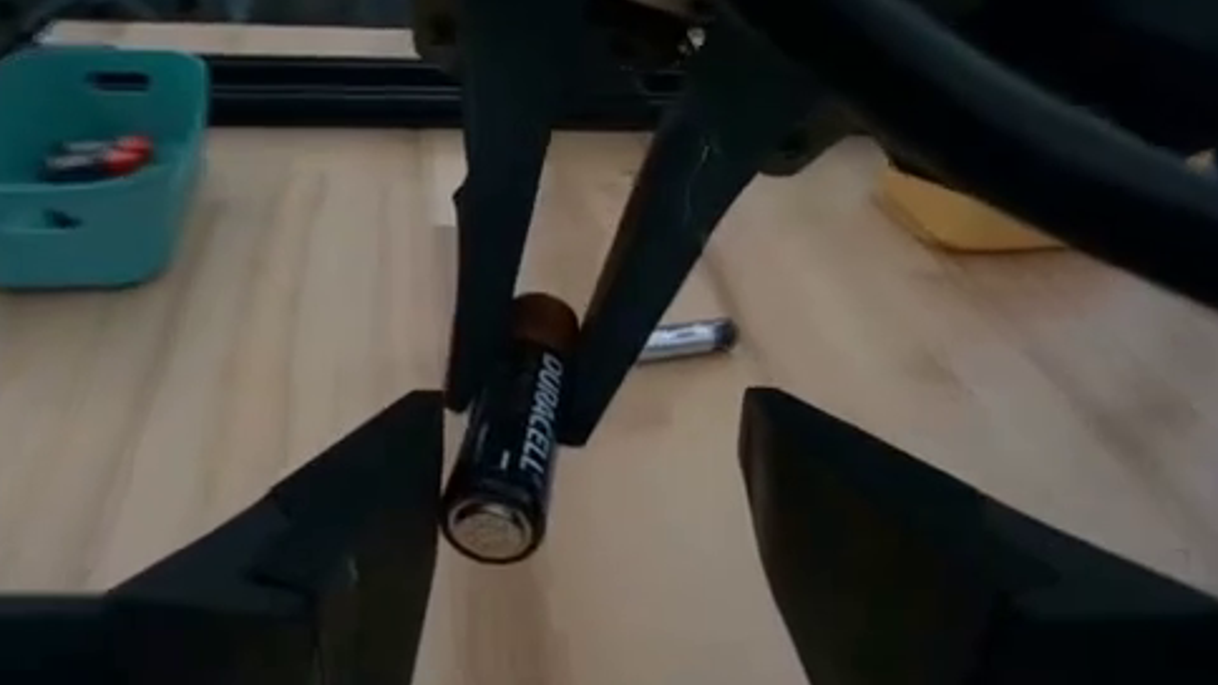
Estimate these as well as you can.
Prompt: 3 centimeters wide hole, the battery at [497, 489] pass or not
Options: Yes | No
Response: Yes

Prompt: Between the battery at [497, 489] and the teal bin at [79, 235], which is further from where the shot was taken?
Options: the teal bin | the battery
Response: the teal bin

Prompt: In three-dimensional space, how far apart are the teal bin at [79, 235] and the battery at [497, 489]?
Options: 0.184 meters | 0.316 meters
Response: 0.316 meters

